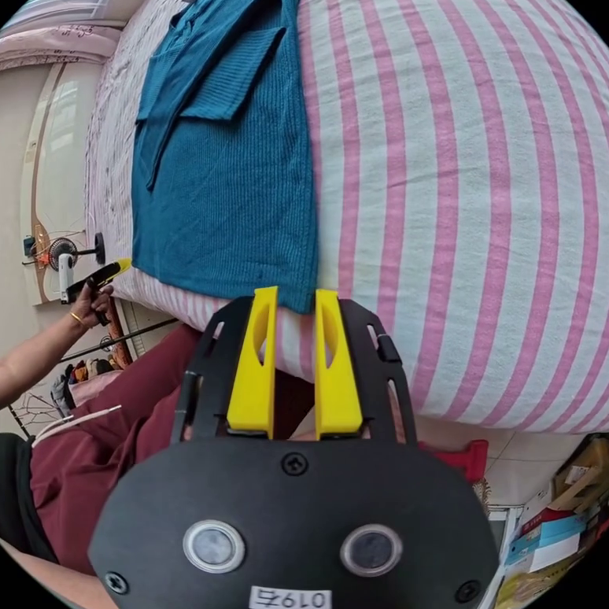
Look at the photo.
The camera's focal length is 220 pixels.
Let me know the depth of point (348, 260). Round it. 0.19 m.
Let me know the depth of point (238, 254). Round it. 0.26 m.
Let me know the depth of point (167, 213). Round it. 0.34 m.
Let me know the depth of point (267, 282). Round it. 0.24 m.
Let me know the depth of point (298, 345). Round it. 0.24 m.
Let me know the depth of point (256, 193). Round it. 0.22 m.
